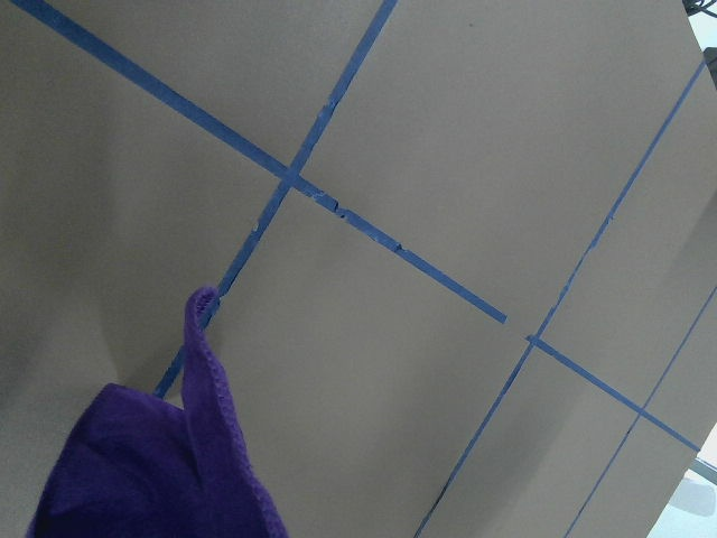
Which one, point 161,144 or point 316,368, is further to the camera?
point 316,368

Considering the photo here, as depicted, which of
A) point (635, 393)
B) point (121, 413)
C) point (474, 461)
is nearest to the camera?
point (121, 413)

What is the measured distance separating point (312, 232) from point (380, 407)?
0.212m

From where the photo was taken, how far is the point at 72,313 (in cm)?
33.4

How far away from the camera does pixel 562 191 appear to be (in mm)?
570

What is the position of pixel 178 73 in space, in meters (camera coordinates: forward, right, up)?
(0.321, -0.111, 0.122)

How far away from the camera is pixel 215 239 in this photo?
0.371 meters

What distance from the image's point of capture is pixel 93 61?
0.294 metres

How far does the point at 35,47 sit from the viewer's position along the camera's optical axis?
0.912 feet

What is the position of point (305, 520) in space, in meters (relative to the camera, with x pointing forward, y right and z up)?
(0.523, -0.054, -0.250)

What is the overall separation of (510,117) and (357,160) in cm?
17.1

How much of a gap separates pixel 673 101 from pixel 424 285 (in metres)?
0.409

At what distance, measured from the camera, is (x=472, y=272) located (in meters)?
0.534

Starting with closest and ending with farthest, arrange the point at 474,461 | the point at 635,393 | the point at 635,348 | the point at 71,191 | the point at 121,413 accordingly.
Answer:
1. the point at 71,191
2. the point at 121,413
3. the point at 474,461
4. the point at 635,348
5. the point at 635,393

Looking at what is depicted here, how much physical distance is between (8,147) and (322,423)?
33.4 cm

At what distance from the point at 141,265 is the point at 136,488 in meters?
0.158

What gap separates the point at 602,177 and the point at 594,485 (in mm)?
577

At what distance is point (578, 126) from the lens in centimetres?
54.7

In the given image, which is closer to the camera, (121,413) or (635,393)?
(121,413)

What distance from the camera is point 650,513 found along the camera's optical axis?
112.1 cm

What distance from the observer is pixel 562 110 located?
52.6 cm

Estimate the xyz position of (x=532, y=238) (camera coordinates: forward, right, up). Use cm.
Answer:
(57.0, 19.0, 3.7)

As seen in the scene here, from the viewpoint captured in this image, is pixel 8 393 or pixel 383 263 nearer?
pixel 8 393
